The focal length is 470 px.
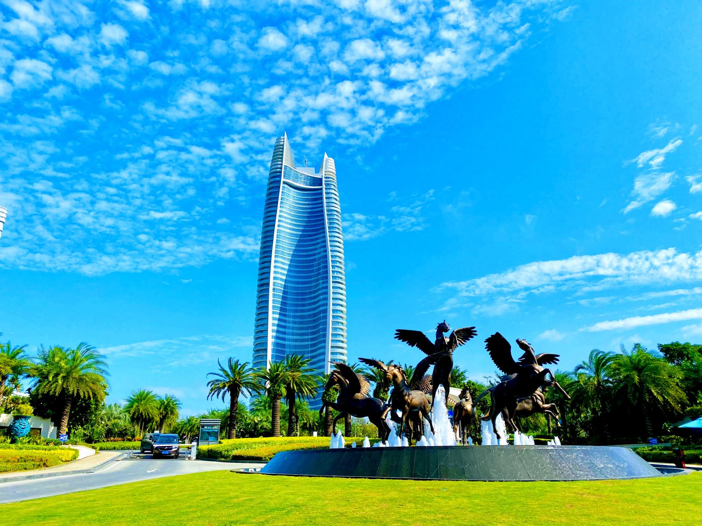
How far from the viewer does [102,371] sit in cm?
5247

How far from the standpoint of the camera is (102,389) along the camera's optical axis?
51.3 m

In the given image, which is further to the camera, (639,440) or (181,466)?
(639,440)

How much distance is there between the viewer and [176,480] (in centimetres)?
1680

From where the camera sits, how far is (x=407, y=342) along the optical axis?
21844mm

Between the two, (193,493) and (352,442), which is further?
(352,442)

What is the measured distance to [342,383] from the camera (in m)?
20.1

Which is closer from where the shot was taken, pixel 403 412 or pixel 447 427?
pixel 403 412

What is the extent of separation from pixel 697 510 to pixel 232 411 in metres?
47.4

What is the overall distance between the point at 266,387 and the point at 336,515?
45.8 m

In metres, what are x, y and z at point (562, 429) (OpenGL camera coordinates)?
(21.73, -17.17, -48.59)

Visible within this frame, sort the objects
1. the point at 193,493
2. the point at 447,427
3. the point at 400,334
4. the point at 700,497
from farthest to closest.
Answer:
the point at 447,427 > the point at 400,334 > the point at 193,493 > the point at 700,497

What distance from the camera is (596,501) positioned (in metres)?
9.41

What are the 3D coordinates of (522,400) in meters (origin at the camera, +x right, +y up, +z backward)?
(6.61, -5.30, -18.19)

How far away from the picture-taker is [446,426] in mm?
29781

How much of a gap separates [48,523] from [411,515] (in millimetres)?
6324

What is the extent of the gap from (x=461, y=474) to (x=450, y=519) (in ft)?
19.1

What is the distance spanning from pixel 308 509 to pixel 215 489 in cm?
493

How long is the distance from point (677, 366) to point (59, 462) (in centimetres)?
5618

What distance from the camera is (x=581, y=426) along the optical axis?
52.0 metres

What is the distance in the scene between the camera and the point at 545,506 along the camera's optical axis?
29.1 ft

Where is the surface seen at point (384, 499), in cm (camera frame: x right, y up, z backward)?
(71, -501, -999)

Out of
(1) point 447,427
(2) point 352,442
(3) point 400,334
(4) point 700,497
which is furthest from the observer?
(2) point 352,442
